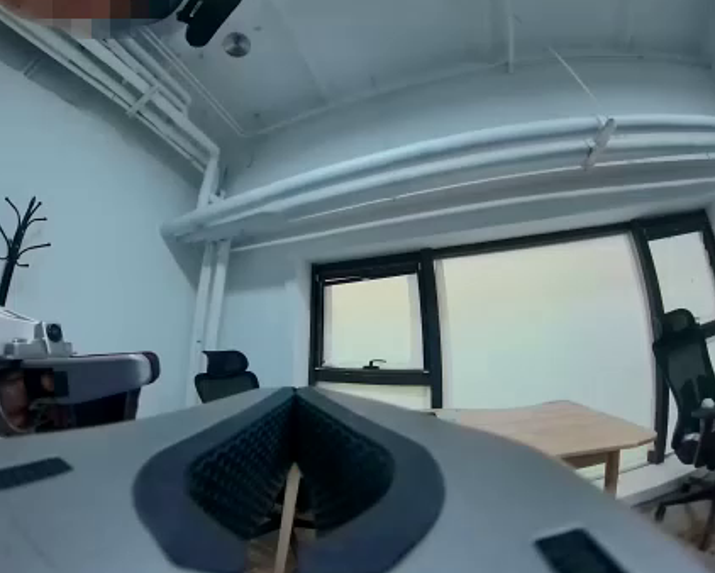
1. Does the surface at (468,87) or the surface at (161,124) sit farther from the camera?
surface at (468,87)
2. nearer the camera? the surface at (287,151) or the surface at (444,112)
surface at (444,112)
3. i need the depth for the surface at (92,75)
I need it in centimetres. Digits only.
77
4. The surface at (387,175) is how far from the camera? I need it in centimetres. Digits only.
144
5. Tell me how far into the scene the surface at (478,148) sits, measured from the camera. I need it in centimetres. Digits only.
114
6. The surface at (287,151) and the surface at (468,87): distance? I need it in centimetres. Digits only.
167
